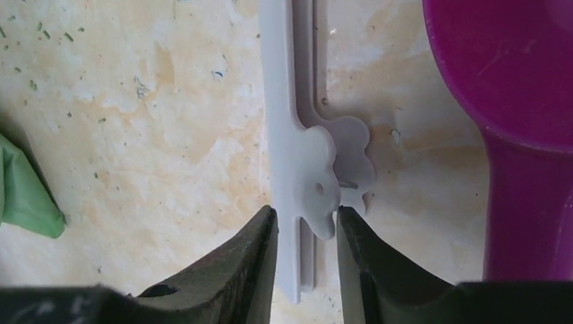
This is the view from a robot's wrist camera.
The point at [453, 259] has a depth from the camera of 146 millimeters.
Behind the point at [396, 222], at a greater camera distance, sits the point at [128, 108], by 72 millimeters.
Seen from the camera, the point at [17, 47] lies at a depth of 268 millimeters.
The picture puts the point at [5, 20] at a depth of 264 millimeters.
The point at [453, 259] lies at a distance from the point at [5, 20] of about 296 millimeters.
